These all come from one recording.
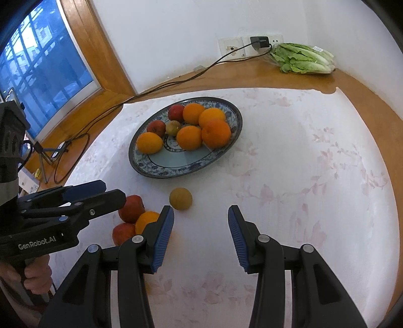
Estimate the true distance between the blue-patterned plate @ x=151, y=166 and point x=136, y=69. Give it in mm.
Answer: 420
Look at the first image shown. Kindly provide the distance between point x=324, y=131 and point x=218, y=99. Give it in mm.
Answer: 177
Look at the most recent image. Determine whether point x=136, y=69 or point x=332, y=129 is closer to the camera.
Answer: point x=332, y=129
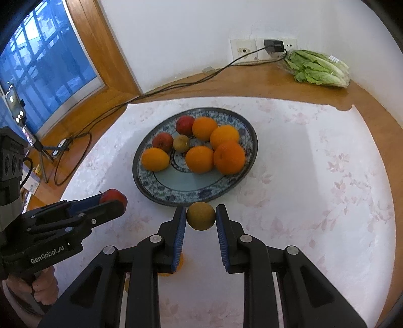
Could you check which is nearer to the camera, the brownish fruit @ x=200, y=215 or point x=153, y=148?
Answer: brownish fruit @ x=200, y=215
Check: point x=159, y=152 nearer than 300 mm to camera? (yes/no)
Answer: Yes
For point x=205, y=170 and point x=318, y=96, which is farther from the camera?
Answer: point x=318, y=96
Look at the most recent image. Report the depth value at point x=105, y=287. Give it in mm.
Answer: 41
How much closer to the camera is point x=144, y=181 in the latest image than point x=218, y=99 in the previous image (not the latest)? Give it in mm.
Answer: 48
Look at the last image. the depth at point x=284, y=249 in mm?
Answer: 67
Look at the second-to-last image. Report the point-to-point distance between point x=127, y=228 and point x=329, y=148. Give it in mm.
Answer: 256
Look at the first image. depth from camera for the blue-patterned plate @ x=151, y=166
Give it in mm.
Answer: 203
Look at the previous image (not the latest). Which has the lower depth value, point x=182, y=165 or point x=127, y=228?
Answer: point x=127, y=228
